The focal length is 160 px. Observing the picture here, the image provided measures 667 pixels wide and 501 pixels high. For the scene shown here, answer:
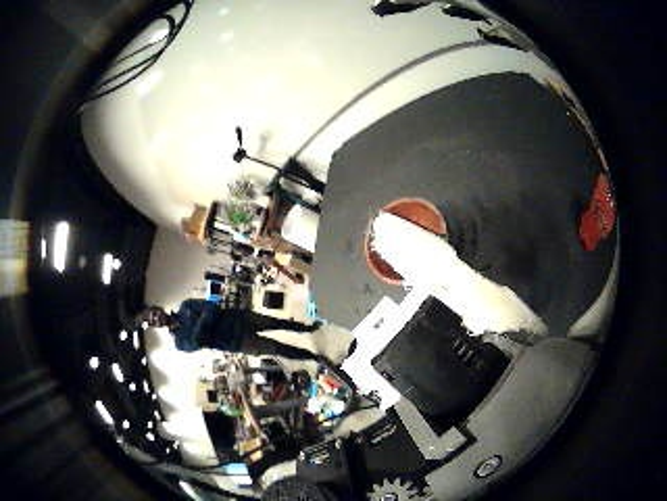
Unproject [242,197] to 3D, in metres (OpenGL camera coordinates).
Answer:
(-0.738, 0.416, -1.196)

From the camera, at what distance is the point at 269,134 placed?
0.800 m

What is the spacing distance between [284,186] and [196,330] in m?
1.353

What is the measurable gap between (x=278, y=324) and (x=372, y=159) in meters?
1.615

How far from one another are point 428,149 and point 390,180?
16.2cm

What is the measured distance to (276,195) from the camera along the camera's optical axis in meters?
1.302

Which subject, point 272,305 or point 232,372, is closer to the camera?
point 232,372

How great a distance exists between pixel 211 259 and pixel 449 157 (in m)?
5.561

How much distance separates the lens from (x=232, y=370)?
1.643m

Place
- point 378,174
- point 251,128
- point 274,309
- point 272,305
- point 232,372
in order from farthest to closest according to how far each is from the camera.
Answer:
point 274,309 > point 272,305 > point 232,372 > point 251,128 > point 378,174

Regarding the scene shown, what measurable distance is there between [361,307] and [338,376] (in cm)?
101.8

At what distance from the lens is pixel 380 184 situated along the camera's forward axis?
1.724 feet

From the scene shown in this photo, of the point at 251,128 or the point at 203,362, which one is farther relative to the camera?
the point at 203,362

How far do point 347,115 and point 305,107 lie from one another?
0.696 ft

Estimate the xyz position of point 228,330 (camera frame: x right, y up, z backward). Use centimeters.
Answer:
(-84.4, -67.9, -107.2)

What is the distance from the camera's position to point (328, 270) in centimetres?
61.2

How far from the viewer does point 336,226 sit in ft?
2.133

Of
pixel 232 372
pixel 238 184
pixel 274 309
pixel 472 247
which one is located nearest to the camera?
pixel 472 247

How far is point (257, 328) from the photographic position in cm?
132.8

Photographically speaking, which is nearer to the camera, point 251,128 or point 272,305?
point 251,128

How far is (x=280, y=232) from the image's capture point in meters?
1.337

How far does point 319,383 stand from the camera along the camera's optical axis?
1.090 m

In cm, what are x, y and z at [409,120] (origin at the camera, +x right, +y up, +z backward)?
(30.5, 50.0, -48.3)
